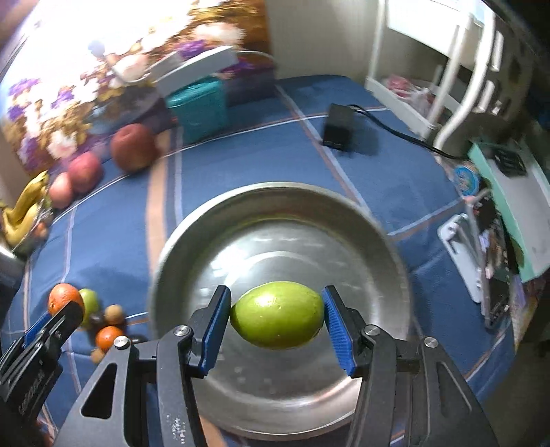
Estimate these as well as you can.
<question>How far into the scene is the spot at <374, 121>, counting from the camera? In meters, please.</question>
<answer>0.29 m</answer>
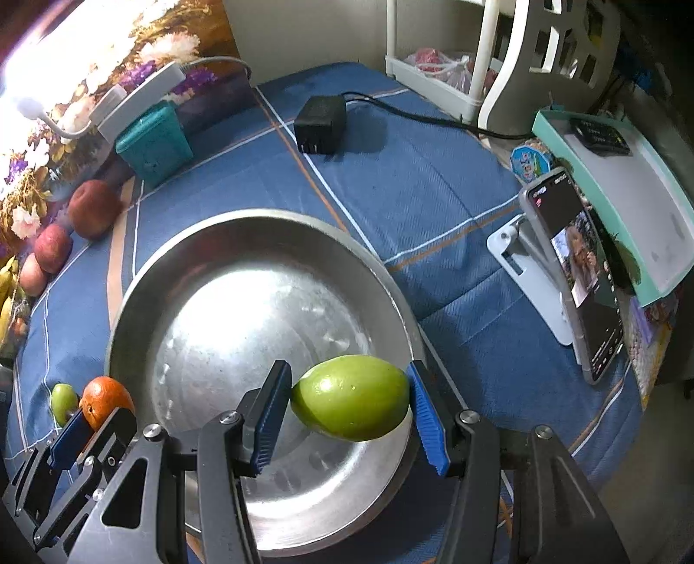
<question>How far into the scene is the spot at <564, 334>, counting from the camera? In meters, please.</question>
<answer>0.16 m</answer>
